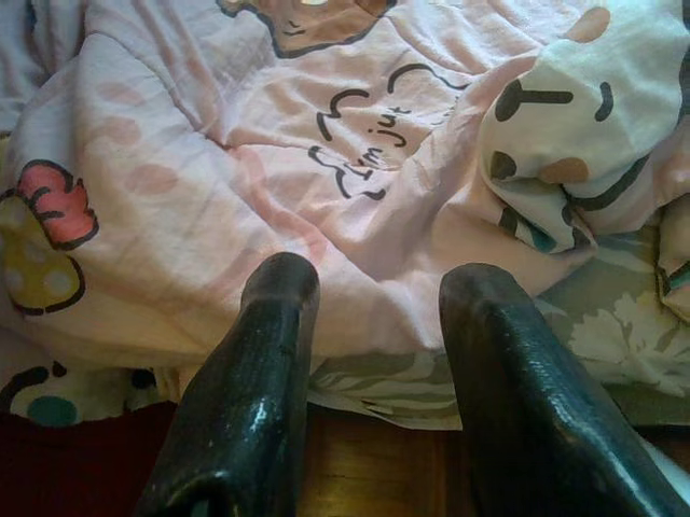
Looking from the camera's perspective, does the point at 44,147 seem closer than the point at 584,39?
No

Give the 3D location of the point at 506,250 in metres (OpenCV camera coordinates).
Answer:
(0.089, -0.005, 0.237)

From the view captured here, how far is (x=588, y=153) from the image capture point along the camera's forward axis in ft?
0.64

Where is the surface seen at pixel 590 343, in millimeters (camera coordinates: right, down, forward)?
(154, 52, 268)

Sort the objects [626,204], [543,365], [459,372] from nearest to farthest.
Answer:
[543,365]
[459,372]
[626,204]

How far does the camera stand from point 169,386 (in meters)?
0.28

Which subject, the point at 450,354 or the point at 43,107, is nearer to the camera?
the point at 450,354

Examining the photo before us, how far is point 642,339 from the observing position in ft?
0.86

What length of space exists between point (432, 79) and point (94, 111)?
0.724ft

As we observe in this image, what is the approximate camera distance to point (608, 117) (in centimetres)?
19.0

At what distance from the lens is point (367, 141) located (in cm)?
29.3

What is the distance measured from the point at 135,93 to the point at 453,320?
0.23 meters

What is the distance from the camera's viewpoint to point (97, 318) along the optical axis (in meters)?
0.22

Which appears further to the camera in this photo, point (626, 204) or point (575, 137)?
point (626, 204)

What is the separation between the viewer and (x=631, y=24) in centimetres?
19.2

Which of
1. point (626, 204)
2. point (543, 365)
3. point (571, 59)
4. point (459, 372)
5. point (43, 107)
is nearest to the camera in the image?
point (543, 365)

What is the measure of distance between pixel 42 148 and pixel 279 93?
0.487ft

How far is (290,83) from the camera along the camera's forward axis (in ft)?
1.01

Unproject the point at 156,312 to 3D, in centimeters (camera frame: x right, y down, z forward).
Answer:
(-9.2, 2.6, 21.0)

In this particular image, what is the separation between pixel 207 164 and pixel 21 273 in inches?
4.43

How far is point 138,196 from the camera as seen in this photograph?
0.676 ft

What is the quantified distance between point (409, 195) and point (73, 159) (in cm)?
17.9

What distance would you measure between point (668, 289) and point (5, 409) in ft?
1.30
